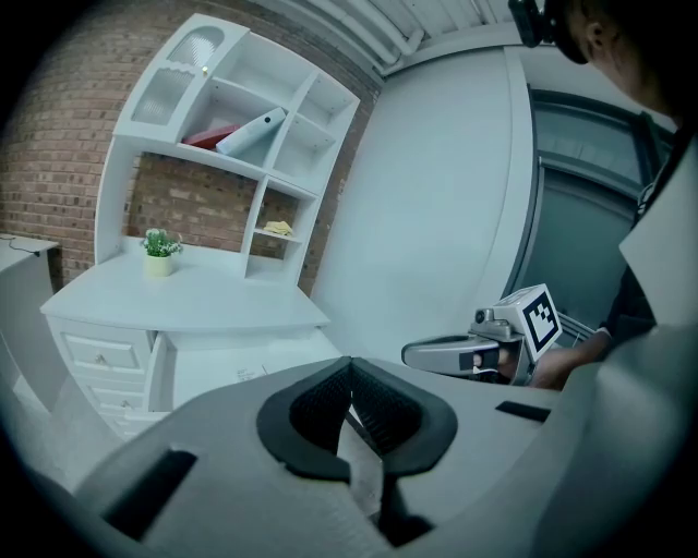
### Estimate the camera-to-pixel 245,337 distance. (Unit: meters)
Somewhere near 0.496 meters.

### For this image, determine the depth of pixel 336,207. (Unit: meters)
Its depth is about 1.247 meters.

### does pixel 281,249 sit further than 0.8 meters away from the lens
yes

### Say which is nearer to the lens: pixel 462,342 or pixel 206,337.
Pixel 462,342 sits closer.

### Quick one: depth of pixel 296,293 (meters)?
About 0.817 meters.

